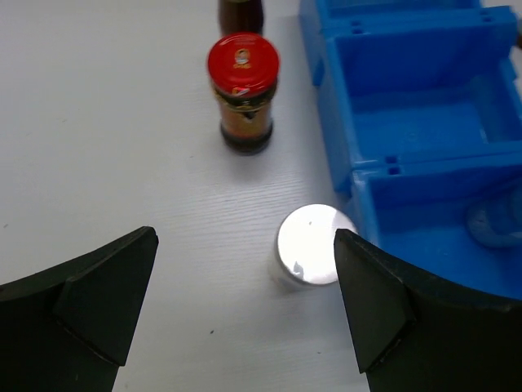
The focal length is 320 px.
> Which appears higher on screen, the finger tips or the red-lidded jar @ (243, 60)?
In the picture, the red-lidded jar @ (243, 60) appears higher than the finger tips.
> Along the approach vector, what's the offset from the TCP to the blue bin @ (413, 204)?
Approximately 154 millimetres.
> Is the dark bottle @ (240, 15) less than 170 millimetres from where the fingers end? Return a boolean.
False
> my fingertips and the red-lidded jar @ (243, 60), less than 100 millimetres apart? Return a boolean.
False
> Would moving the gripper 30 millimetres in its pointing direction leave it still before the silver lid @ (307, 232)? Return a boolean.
True
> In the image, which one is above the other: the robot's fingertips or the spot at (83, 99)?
The spot at (83, 99) appears above the robot's fingertips in the image.
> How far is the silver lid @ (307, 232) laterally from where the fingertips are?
I'd say 42 millimetres right.
